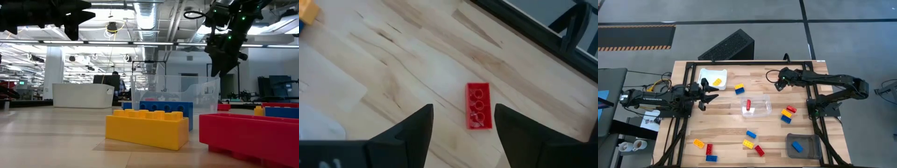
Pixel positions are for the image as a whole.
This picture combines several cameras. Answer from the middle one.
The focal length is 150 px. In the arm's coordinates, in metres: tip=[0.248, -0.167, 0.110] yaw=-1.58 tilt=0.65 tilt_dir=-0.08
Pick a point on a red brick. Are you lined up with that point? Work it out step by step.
Red brick: pixel (479, 111)
Spot straight below the gripper: (453, 120)
Error right in the image: about 0.034 m
Error up in the image: about 0.011 m
Image right, in the arm's axes = (cos(yaw), sin(yaw)) = (cos(-1.58), sin(-1.58)) = (-0.009, -1.000)
Image up, in the arm's axes = (-sin(yaw), cos(yaw)) = (1.000, -0.009)
Move = error right * image right + error up * image up = 0.034 * (-0.009, -1.000) + 0.011 * (1.000, -0.009) = (0.011, -0.034) m
Target = tip + move = (0.248, -0.167) + (0.011, -0.034) = (0.259, -0.201) m
Distance to move = sqrt(0.011^2 + (-0.034)^2) = 0.036 m
Lined up (within 0.02 m)? 0.036 >= 0.02, so no
